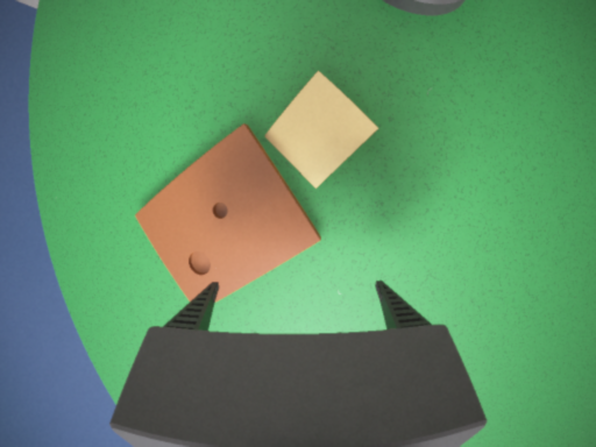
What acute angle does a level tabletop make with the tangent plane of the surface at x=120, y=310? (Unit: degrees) 0
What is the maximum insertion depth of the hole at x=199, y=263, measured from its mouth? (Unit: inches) 0.2
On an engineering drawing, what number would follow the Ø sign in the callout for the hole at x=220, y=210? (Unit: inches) 0.4
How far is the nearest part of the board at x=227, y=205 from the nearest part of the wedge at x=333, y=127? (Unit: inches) 0.2
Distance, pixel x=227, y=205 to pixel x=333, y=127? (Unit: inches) 3.3
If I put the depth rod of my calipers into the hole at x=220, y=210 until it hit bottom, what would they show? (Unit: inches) 0.2
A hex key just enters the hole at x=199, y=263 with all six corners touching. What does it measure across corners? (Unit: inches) 0.7
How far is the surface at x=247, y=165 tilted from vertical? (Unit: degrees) 90
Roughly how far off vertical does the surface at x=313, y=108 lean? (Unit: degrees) 68
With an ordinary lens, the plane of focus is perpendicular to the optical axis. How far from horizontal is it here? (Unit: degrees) 13
